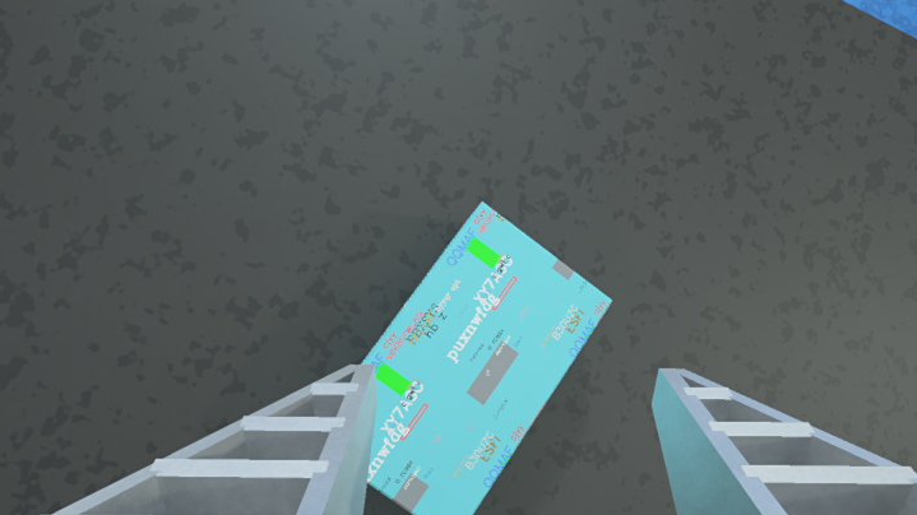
### How should the TCP move, along its own three axes, to reach the spot at column 375, row 83 (centimeters)?
left 4.9 / up 1.5 / forward 18.6

### For the next grasp on the spot at column 427, row 442, shift left or shift right?
left

### With 5 cm more along my pointing direction, would I still be short of the box at pixel column 472, row 367? Reply YES or NO.
YES

### From the wrist camera view, is the spot at column 139, row 416 on the gripper's left side? Reply YES or NO.
YES

### Sideways, where's the box at pixel column 472, row 367 compared to the fingertips (centimeters)?
left 0.8

